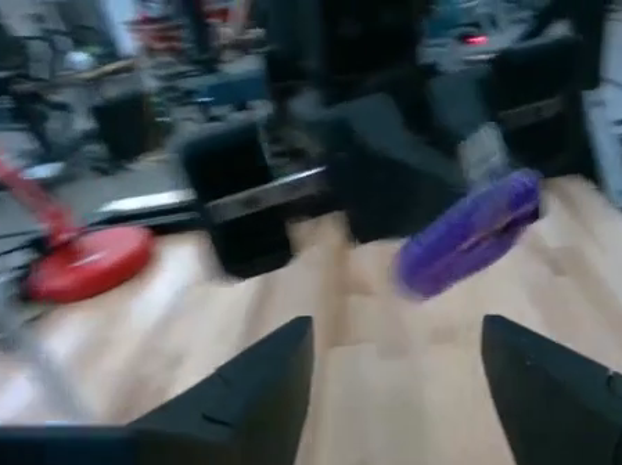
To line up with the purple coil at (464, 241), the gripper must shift right.
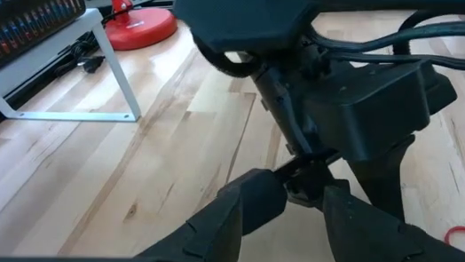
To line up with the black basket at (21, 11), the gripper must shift left.
